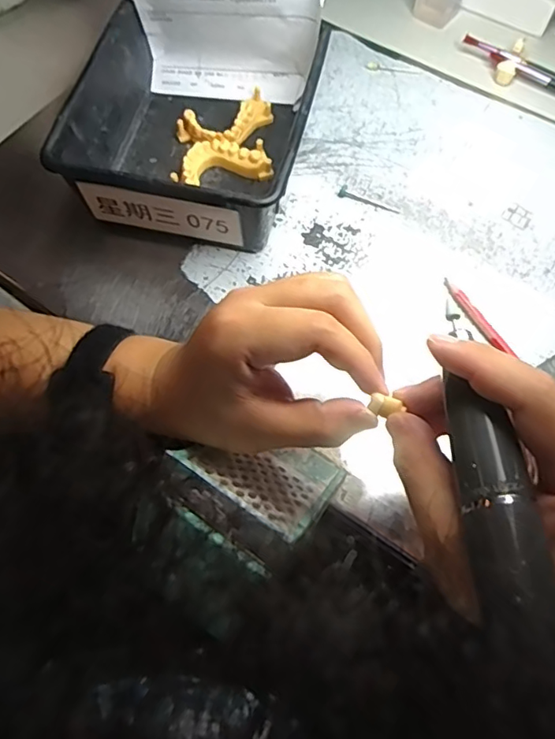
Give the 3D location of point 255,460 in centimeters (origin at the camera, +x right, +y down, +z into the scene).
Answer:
(-1.3, 5.3, 31.8)

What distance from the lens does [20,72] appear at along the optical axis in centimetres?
51.3

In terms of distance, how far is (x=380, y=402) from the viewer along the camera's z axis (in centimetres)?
25.2

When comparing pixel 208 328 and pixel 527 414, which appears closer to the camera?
pixel 527 414

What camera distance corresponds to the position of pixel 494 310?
374mm

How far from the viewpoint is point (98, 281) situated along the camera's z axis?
397mm

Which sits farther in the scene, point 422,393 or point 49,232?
point 49,232

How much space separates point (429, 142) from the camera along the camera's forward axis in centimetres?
44.6

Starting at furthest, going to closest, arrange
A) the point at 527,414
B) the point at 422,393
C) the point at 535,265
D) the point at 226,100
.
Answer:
the point at 226,100 > the point at 535,265 > the point at 422,393 > the point at 527,414

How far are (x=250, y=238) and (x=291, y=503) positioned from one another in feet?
0.616

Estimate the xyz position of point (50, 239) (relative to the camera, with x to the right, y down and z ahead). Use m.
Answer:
(-0.169, -0.097, 0.409)

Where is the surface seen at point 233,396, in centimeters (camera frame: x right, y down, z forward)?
(-2.0, 1.3, 25.6)

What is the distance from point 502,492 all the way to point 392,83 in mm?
408

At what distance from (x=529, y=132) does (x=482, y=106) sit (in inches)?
1.81

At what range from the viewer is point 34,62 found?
0.521 meters

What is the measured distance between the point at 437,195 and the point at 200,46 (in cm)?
23.0

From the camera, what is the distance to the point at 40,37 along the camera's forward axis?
0.517 meters

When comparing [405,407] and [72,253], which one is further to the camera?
[72,253]

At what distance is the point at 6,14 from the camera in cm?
51.6

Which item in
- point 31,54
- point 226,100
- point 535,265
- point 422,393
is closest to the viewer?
point 422,393

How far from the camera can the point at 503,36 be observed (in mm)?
506

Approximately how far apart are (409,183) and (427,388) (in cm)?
24.0

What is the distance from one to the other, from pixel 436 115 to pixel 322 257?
0.175 meters
